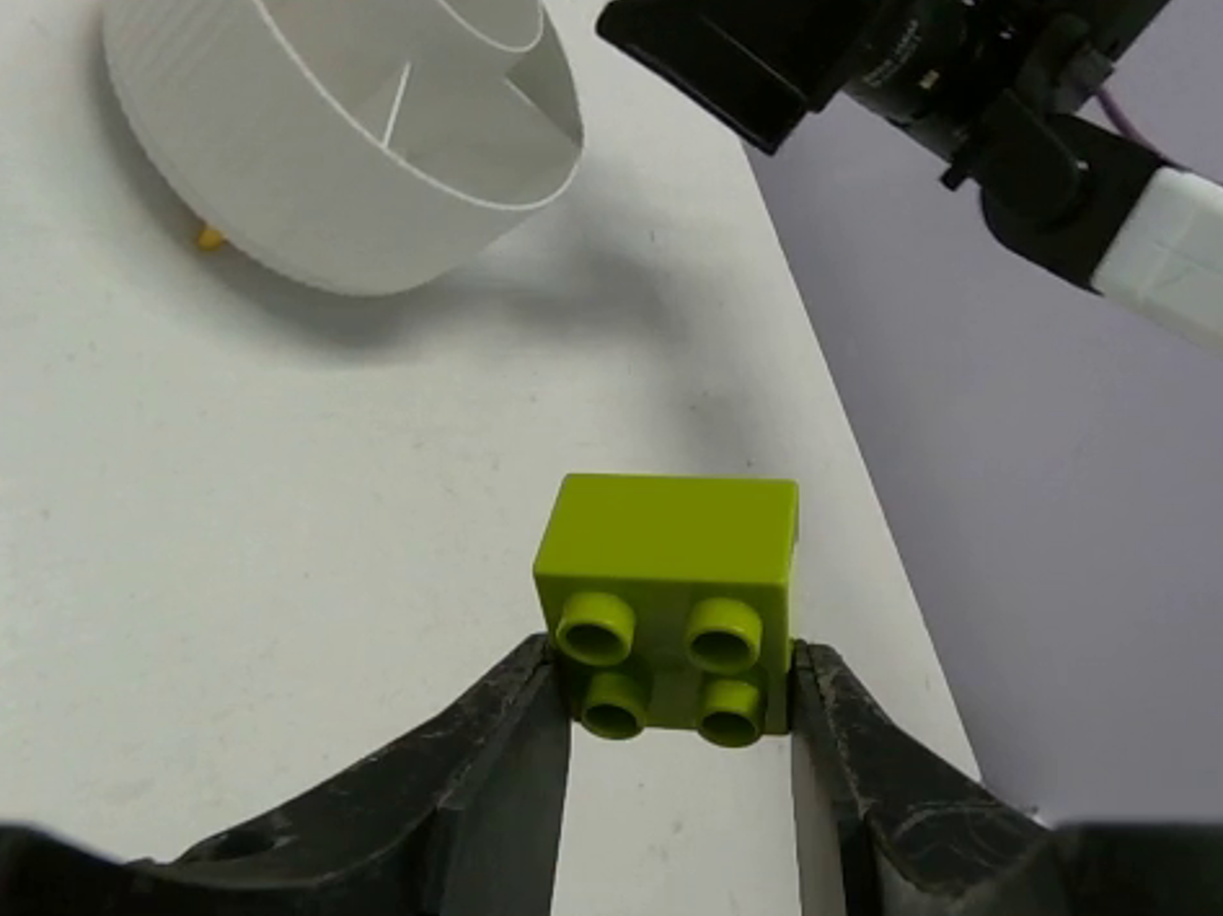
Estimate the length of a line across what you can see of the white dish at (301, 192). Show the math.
True span ≈ 15.9 cm
Edges: (120, 108), (577, 108)
Span in the image = 577 - 120 = 457 px
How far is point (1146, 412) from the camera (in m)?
0.685
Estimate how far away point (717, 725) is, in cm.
14.0
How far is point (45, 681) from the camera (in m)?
0.275
